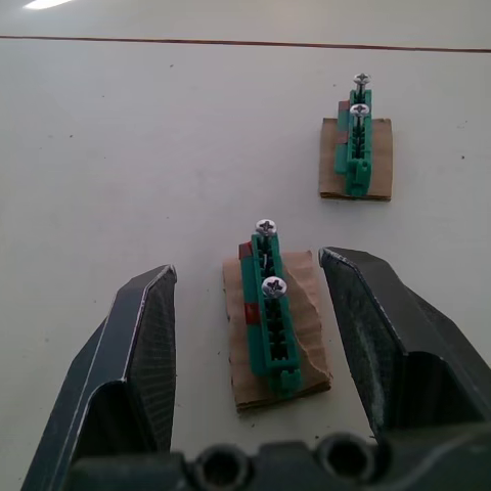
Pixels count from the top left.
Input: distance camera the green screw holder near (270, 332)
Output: It's about 4.1 in away.
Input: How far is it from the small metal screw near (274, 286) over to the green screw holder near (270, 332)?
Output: Estimated: 0.5 in.
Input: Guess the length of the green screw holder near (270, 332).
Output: I'd guess 1.8 in.
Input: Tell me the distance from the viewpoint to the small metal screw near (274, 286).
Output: 4.2 in, roughly.
